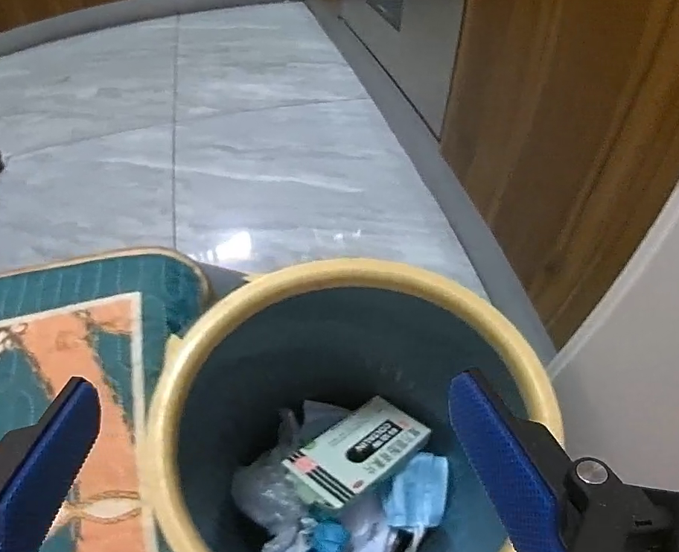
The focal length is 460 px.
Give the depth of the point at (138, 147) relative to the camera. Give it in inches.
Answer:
Roughly 33.0 inches from the viewpoint.
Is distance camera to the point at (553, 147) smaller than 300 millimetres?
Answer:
Nope.
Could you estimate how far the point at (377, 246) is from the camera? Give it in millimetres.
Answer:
711 millimetres or so.
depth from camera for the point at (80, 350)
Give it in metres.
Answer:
Roughly 0.302 metres.
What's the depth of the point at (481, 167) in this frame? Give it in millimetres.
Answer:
The camera is 595 millimetres from the point at (481, 167).
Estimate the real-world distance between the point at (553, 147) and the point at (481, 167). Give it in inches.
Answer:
approx 6.4 inches
